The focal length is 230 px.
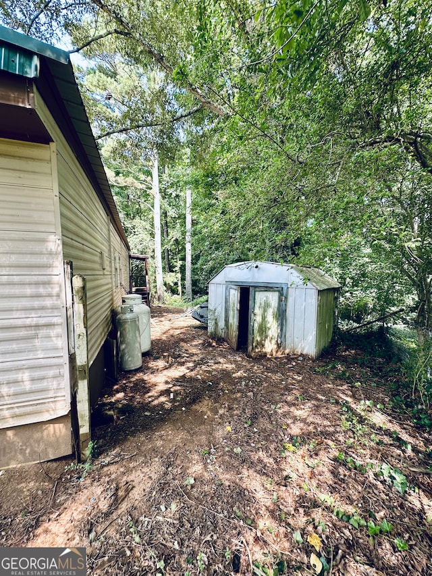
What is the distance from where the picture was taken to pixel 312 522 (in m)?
1.86

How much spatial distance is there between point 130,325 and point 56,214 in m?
2.86

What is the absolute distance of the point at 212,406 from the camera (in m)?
3.53

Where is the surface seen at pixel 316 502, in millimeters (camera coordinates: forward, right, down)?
(2047, 910, 1930)

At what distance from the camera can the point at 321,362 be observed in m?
5.57

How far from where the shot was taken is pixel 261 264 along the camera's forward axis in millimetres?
6270

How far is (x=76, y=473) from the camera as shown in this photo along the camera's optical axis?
217cm

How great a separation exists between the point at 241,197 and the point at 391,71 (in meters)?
3.10

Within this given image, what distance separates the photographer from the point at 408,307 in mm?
6055

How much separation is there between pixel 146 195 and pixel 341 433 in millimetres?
19227

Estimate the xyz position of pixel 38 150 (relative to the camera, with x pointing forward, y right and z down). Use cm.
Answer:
(203, -159, -123)

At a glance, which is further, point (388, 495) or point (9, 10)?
point (9, 10)

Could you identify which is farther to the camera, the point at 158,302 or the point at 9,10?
the point at 158,302

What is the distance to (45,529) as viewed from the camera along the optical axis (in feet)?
5.58

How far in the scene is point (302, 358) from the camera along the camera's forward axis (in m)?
5.75

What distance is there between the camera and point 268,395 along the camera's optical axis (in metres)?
3.95

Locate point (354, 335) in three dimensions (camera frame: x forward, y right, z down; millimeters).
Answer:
(7441, 4526, 1549)

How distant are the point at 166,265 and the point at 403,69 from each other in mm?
17284

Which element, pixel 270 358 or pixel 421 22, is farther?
pixel 270 358

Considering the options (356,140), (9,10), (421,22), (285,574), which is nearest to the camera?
(285,574)

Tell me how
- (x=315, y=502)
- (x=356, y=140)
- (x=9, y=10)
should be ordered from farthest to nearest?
(x=9, y=10) → (x=356, y=140) → (x=315, y=502)

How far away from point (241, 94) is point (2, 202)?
12.4 feet

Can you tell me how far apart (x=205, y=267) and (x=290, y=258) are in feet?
20.2
